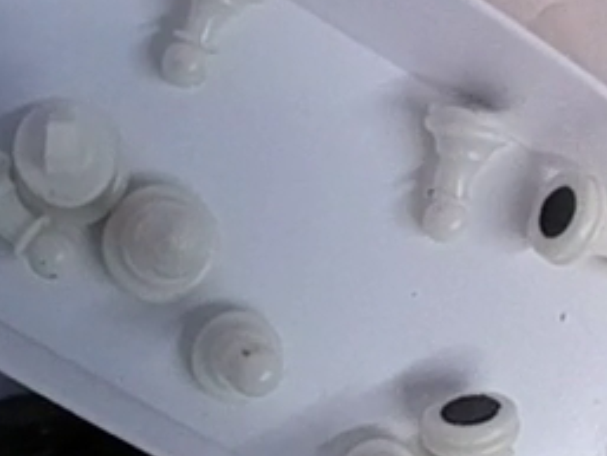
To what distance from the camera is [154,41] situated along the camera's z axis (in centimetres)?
14.5

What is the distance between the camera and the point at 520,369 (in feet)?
0.520

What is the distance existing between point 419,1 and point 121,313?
0.072 metres

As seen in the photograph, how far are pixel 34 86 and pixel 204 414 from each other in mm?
65

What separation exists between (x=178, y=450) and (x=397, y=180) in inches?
2.46

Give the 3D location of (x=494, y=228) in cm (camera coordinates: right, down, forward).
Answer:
(3.7, 0.0, 15.9)

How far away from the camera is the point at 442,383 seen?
0.154m

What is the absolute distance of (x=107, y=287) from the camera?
0.460ft

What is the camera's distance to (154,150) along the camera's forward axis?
143mm

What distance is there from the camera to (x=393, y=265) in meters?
0.153

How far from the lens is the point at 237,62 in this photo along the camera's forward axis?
14.8 cm

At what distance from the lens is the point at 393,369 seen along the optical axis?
0.499 ft

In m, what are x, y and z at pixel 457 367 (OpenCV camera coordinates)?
(0.029, 0.026, 0.155)

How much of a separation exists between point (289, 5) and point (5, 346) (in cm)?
7.9

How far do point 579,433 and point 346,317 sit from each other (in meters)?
0.057

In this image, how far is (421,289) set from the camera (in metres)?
0.154

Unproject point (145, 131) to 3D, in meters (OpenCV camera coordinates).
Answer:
(-0.027, -0.017, 0.143)

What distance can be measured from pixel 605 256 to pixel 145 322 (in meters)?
0.090
